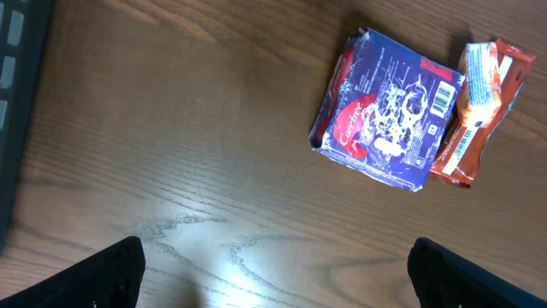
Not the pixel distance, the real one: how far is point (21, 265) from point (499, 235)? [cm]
approx. 56.3 cm
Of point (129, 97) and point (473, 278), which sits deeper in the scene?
point (129, 97)
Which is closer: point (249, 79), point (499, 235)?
point (249, 79)
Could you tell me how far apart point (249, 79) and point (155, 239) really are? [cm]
approx. 20.3 cm
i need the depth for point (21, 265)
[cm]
approx. 29.2 cm
